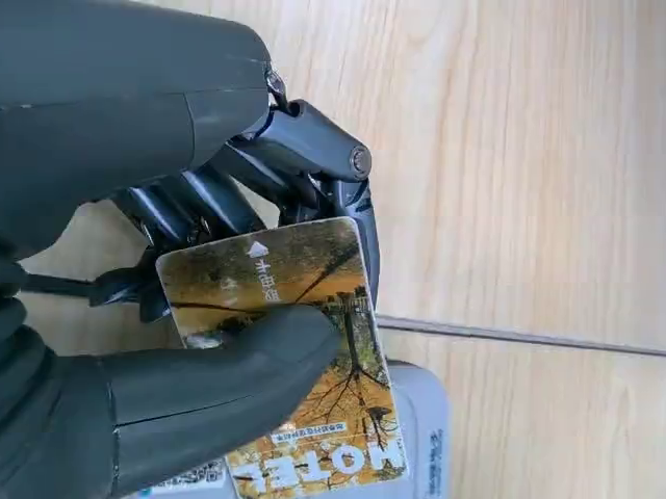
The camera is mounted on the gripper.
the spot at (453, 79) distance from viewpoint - 20.1 cm
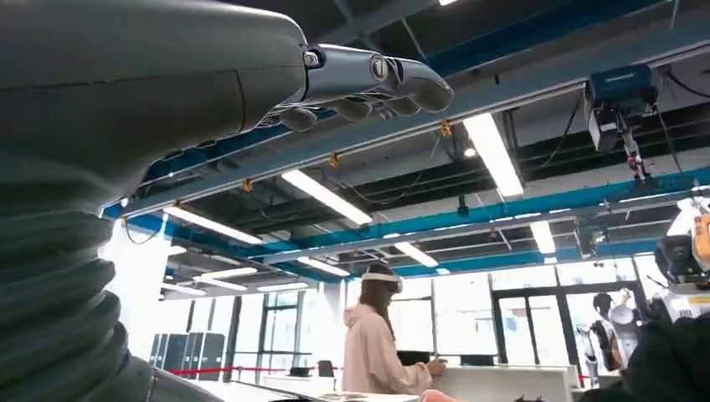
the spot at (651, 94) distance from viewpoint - 188.1 cm
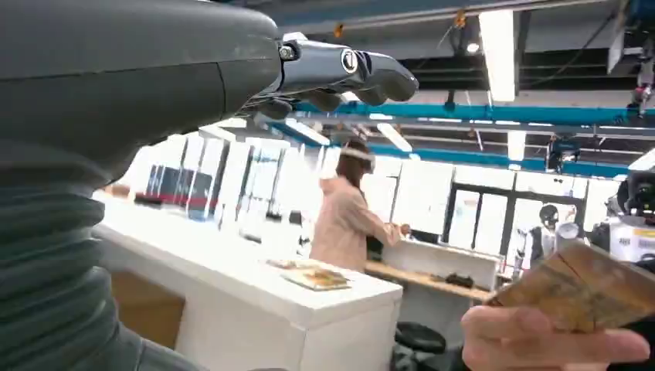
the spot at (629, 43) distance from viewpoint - 170.9 cm
